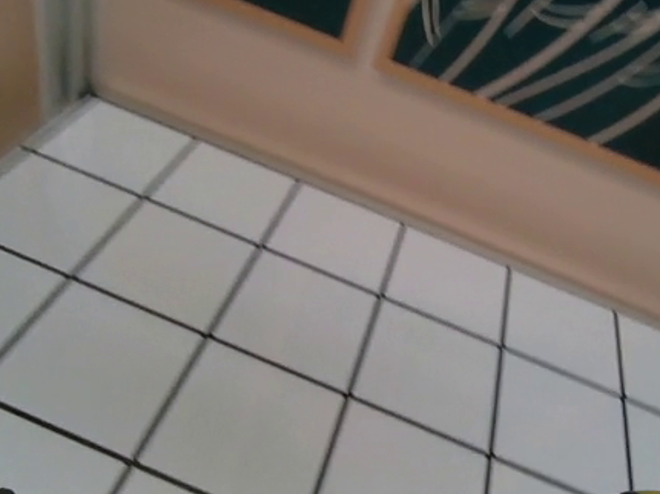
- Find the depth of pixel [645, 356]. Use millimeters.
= 501
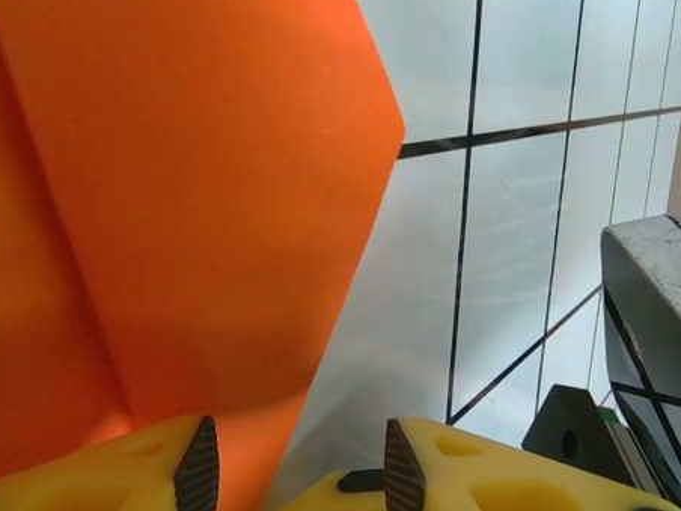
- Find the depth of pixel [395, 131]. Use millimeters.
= 150
